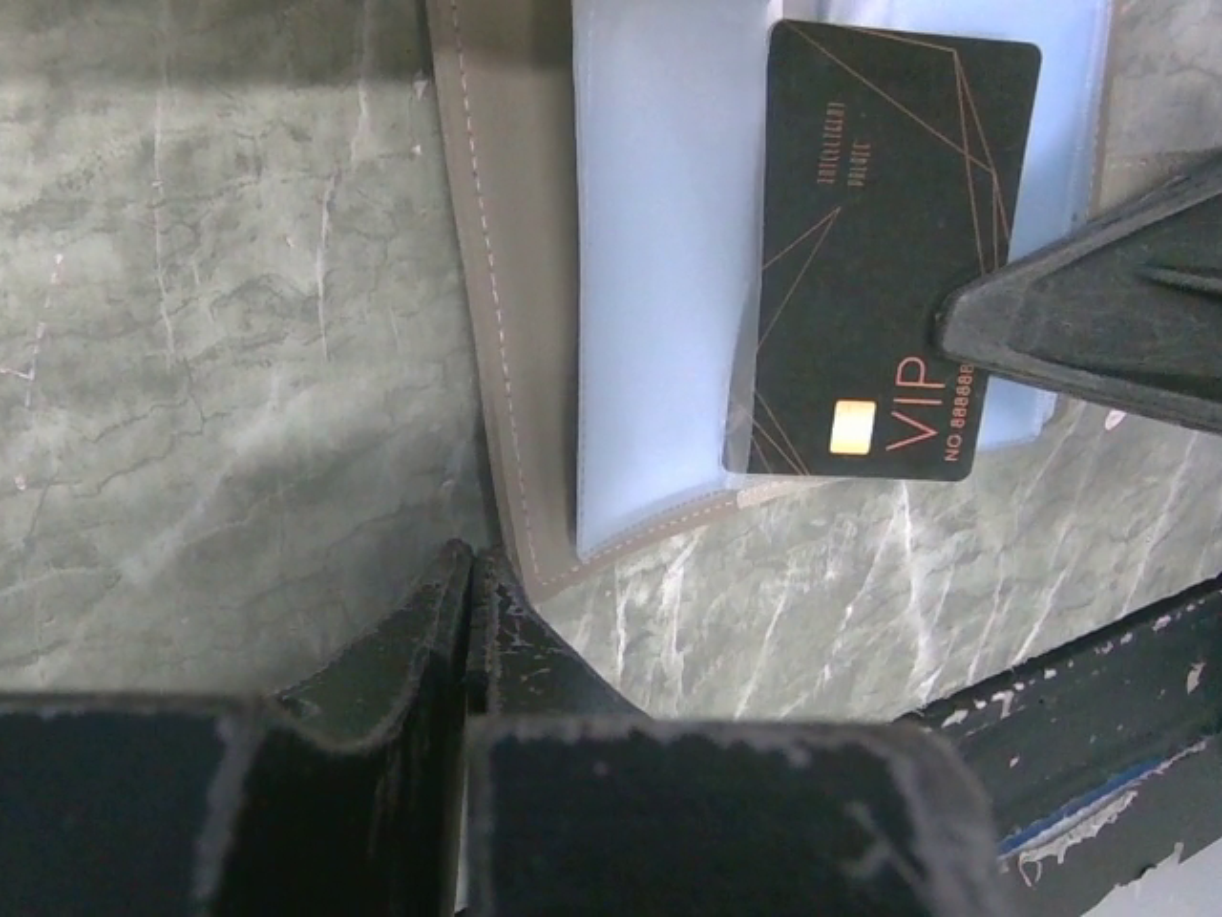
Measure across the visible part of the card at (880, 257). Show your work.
True size ≈ 4.8 cm
Opposite edges: (764, 246), (994, 268)
Apparent size = √((994 − 764)² + (268 − 246)²) = 231 px
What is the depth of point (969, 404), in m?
0.17
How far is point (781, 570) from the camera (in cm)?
19.1
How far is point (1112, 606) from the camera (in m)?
0.26
